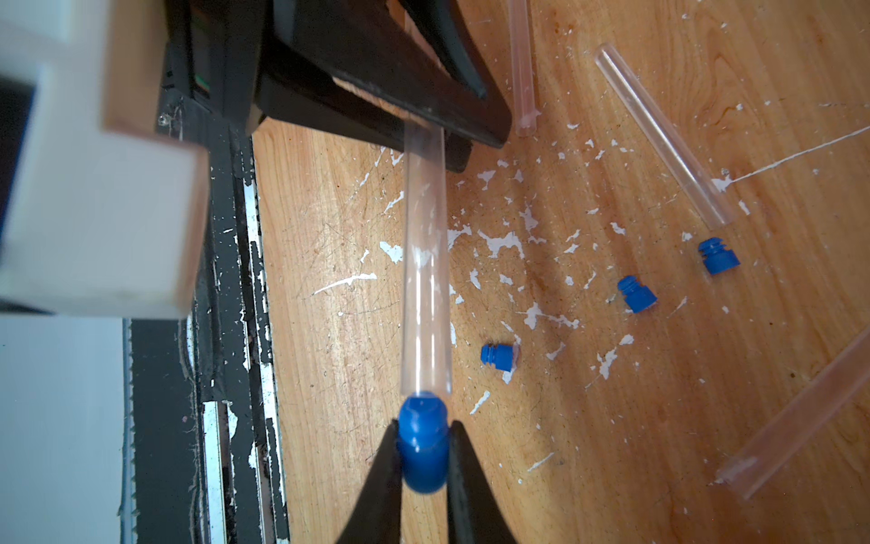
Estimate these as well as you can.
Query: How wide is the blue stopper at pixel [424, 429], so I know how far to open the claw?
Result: 1.4cm.
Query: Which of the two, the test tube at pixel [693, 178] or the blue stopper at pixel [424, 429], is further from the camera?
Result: The test tube.
